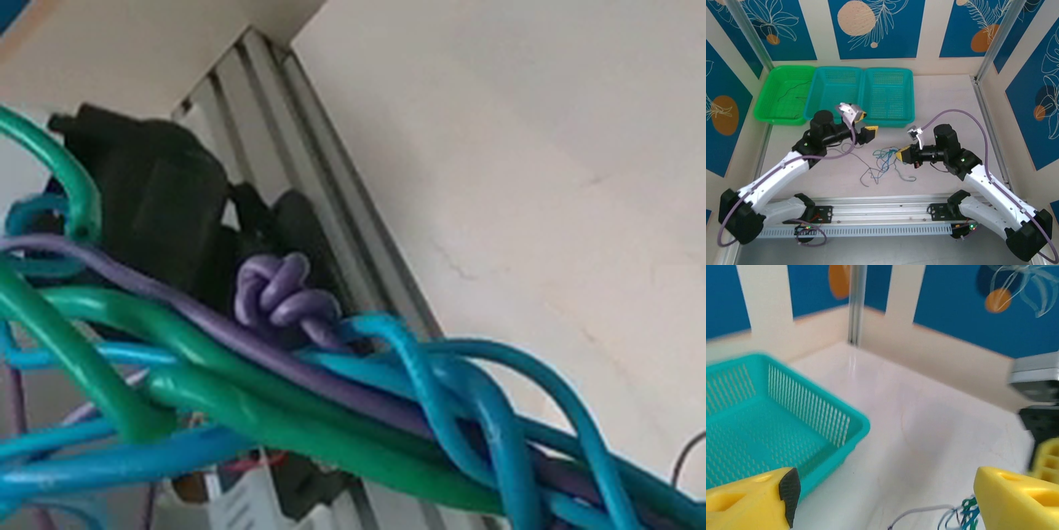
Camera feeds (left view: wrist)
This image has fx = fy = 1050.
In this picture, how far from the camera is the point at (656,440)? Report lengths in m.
It's roughly 0.355 m from the lens.

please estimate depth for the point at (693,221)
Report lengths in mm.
Maybe 385 mm.

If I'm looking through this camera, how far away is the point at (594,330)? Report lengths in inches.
Approximately 15.7 in.

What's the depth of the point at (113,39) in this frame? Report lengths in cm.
It's roughly 75.6 cm from the lens.

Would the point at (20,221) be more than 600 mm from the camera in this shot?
Nope

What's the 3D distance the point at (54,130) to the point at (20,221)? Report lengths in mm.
I'd say 47 mm.

